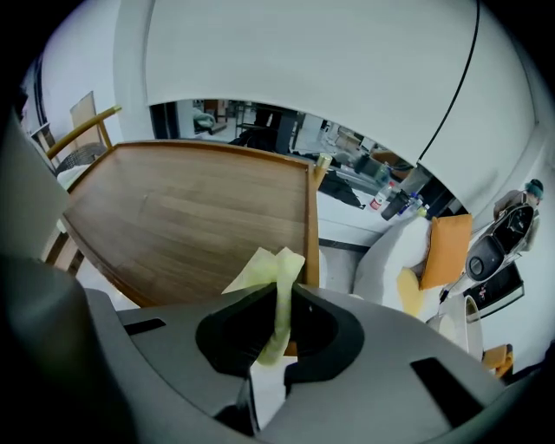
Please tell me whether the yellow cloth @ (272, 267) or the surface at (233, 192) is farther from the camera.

The surface at (233, 192)

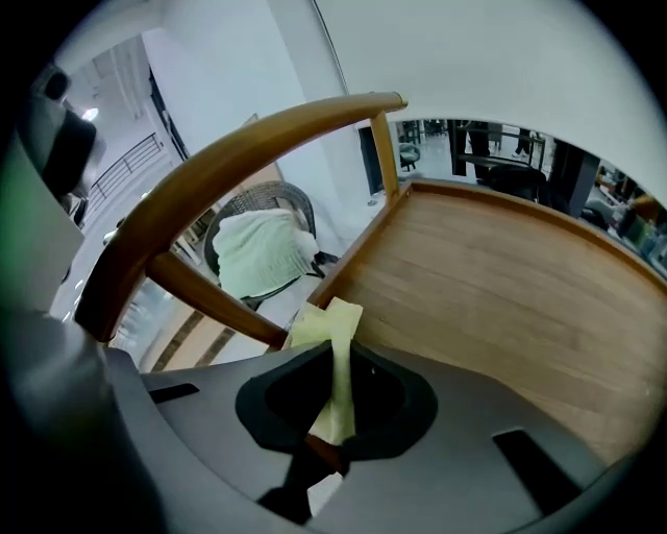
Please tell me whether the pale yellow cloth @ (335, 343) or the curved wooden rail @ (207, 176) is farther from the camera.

The pale yellow cloth

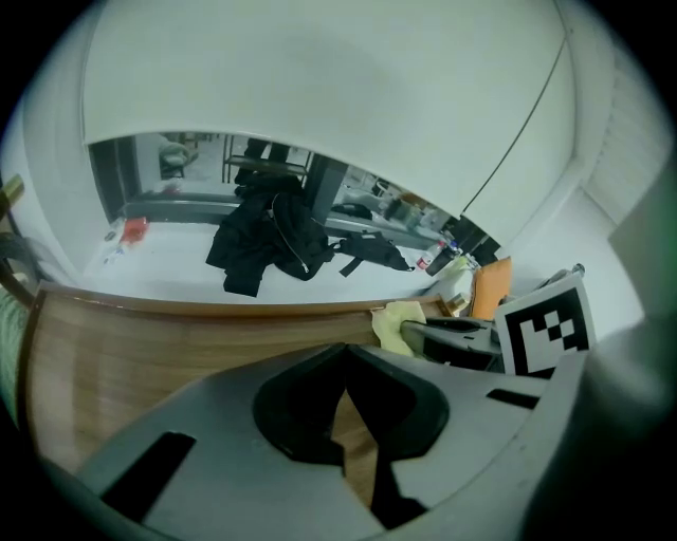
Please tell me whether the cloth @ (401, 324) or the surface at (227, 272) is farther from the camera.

The surface at (227, 272)

